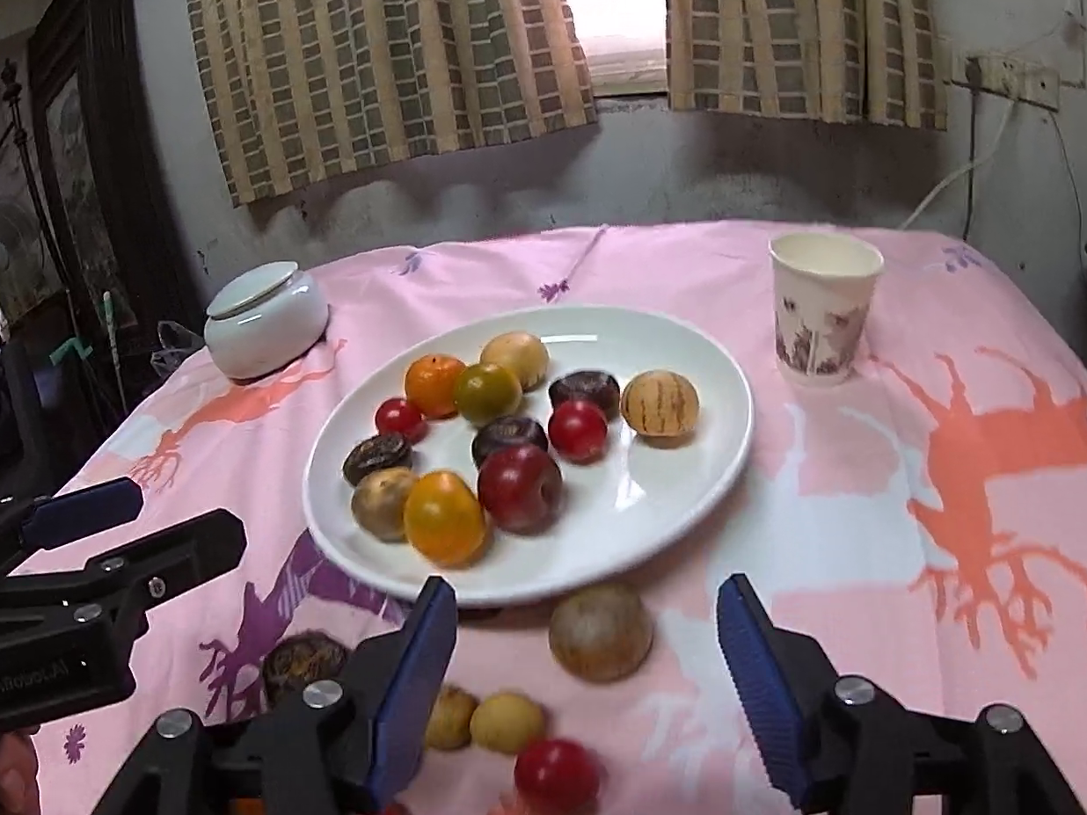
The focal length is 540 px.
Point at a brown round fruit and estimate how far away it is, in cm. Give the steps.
Location: (599, 630)
Endpoints: (550, 633), (652, 633)
Span in pixels = 652 − 550 = 102 px
Real span ≈ 4.0 cm
Depth = focal length × real span / span in pixels = 540 × 4.0 / 102 = 21.2 cm
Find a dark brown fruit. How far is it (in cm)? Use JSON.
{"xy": [379, 452], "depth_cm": 28.9}
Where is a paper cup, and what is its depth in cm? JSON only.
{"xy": [828, 305], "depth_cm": 27.8}
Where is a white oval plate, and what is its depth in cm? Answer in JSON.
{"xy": [629, 504], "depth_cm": 26.7}
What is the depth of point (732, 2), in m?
0.61
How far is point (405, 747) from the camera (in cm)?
7.7
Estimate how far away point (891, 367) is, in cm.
32.0
